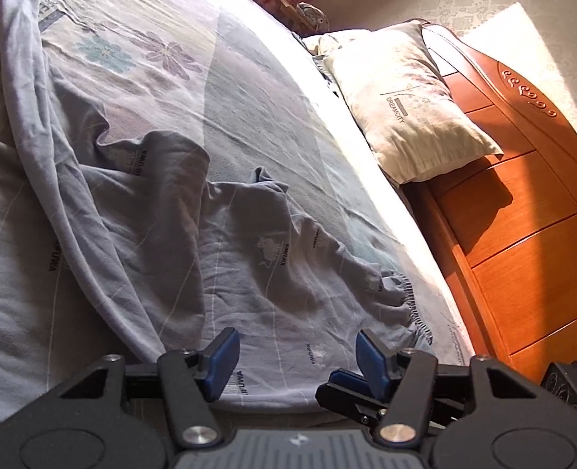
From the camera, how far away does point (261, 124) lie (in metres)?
0.453

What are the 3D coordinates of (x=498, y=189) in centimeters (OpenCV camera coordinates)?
(61.3, -14.3, 84.8)

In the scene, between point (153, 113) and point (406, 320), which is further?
point (406, 320)

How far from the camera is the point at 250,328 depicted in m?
0.231

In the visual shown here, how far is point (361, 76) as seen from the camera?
3.352ft

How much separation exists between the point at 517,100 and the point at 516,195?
1.493 ft

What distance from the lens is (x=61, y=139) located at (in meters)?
0.167

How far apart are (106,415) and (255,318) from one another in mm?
185

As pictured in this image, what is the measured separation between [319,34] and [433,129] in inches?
47.61

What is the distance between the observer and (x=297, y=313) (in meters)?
0.281

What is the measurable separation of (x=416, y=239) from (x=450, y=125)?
35.0 centimetres

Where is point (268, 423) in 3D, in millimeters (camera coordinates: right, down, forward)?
(-14, 122, 193)

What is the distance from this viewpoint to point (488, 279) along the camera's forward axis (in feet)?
2.518

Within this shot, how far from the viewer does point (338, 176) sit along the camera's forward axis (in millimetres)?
592

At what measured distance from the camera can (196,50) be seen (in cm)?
43.9

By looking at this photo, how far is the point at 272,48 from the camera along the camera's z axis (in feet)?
2.674

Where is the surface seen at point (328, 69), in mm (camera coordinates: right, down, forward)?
(150, -650, 1205)

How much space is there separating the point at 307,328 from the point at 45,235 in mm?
214

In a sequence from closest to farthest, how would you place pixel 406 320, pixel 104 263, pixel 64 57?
pixel 104 263
pixel 64 57
pixel 406 320

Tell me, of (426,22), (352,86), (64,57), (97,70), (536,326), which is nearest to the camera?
(64,57)

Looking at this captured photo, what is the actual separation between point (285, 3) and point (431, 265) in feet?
5.402

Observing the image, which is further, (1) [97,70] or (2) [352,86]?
(2) [352,86]

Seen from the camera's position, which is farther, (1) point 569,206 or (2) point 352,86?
(2) point 352,86
